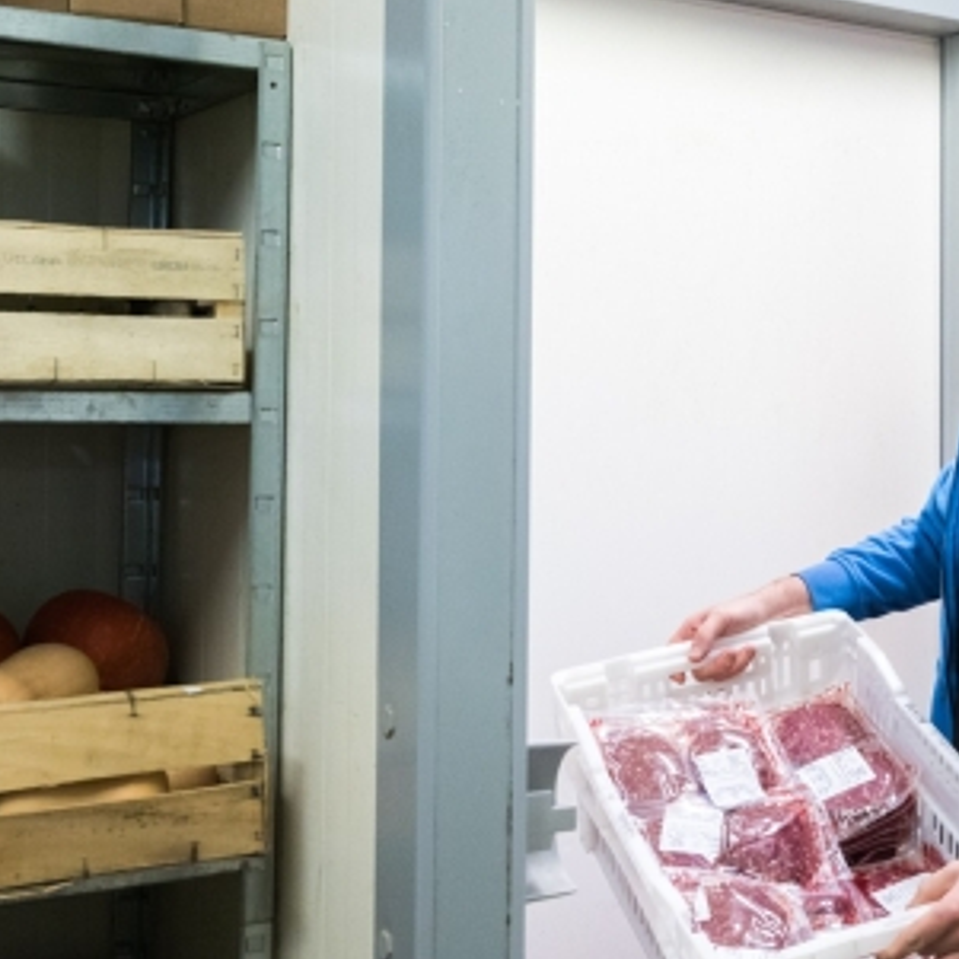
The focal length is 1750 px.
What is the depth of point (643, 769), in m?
2.041
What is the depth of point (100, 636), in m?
2.326
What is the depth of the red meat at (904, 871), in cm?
213.9
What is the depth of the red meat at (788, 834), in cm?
201.4
